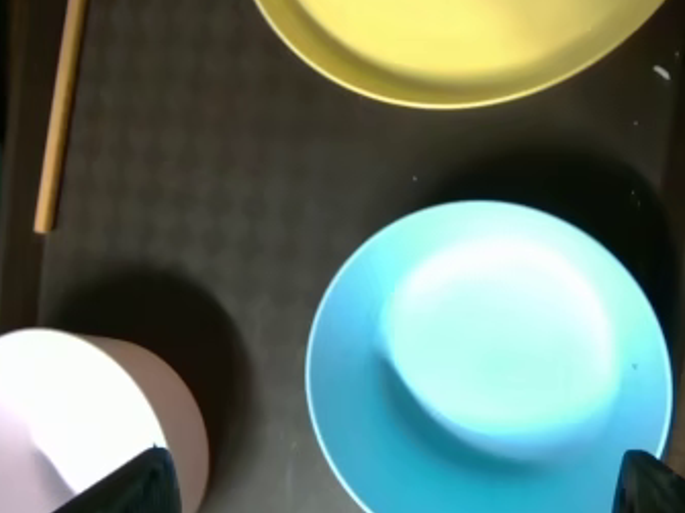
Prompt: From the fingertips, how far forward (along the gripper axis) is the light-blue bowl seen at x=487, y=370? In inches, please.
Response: ~5.9 inches

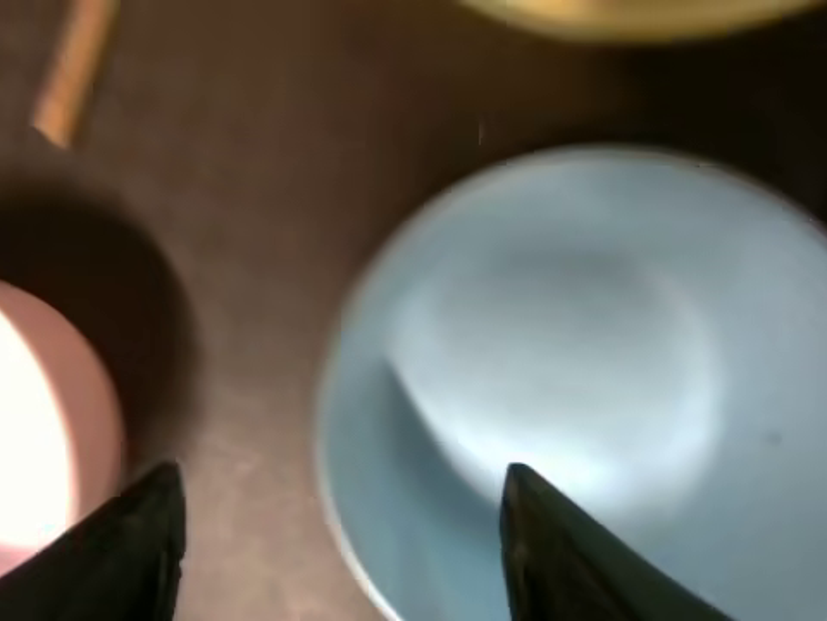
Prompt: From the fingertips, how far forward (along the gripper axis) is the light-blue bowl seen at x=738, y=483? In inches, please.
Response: ~1.6 inches

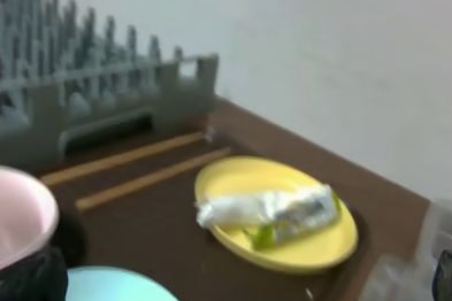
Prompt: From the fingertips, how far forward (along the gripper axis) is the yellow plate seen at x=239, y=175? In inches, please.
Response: ~13.6 inches

